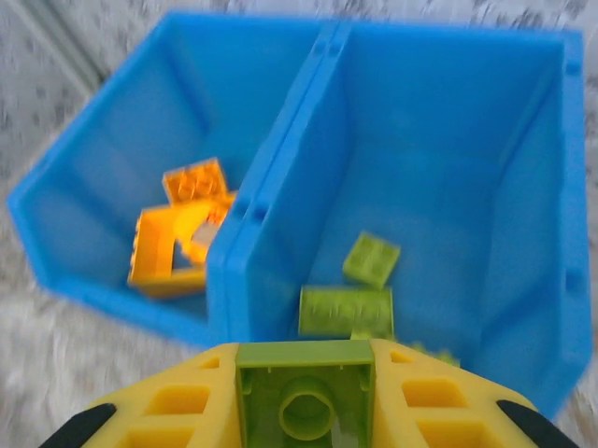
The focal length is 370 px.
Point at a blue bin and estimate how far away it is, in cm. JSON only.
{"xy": [523, 187], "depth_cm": 22.6}
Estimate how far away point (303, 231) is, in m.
0.251
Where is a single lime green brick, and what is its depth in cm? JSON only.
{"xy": [305, 387], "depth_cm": 7.6}
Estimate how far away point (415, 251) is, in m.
0.279
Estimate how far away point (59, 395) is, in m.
0.266
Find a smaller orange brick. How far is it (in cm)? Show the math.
Position in the image: (194, 180)
Edge pixels: (167, 194), (224, 176)
Size in pixels = √((224 − 167)² + (194 − 176)²) = 60 px
True size ≈ 5.0 cm
Depth = focal length × true size / size in pixels = 370 × 5.0 / 60 = 30.8 cm
